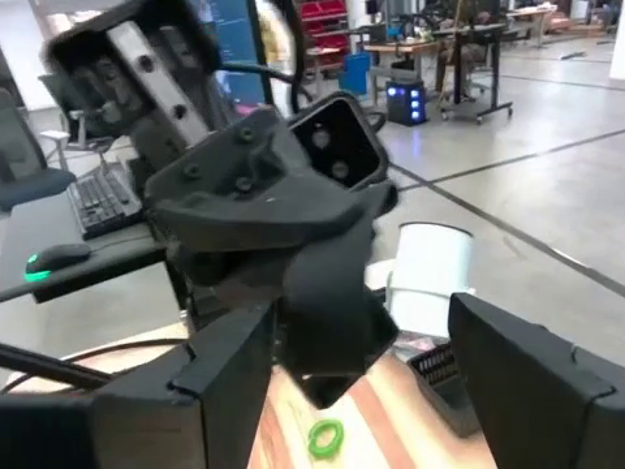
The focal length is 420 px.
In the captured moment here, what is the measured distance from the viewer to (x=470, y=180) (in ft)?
10.957

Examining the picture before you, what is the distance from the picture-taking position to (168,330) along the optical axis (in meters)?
0.766

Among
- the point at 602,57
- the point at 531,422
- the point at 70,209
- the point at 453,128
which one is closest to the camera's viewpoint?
the point at 531,422

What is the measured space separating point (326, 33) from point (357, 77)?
28.31 inches

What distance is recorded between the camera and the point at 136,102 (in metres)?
0.168

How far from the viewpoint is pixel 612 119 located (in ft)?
13.911

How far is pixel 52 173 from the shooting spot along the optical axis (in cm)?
281.5

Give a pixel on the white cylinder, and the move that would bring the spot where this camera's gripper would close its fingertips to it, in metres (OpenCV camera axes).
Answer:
(431, 276), offset (0.148, 0.038, 0.459)

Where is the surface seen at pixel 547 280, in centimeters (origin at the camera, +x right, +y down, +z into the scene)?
(118.8, 23.4, 209.5)

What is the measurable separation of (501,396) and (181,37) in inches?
6.77

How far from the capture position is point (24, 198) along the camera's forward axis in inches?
102.28

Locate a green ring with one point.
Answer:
[326,437]

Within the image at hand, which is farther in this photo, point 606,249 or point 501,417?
point 606,249

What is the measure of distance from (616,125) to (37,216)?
484.7 centimetres

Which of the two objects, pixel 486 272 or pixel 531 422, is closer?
pixel 531 422

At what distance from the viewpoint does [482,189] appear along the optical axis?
3.161m

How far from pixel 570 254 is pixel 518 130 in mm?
2449

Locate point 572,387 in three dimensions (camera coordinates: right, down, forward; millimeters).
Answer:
(38, 22, 60)

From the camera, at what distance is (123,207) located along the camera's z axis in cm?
108.7
